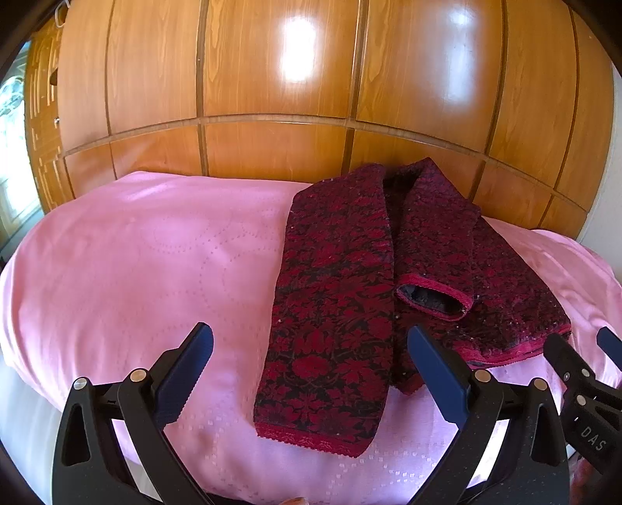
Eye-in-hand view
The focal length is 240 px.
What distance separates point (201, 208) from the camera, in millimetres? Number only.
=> 388
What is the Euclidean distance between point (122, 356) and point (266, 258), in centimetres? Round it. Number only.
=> 21
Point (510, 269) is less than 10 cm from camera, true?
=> nope
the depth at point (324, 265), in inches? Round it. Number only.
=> 9
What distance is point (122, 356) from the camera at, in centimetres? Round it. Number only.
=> 17
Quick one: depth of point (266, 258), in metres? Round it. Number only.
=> 0.30
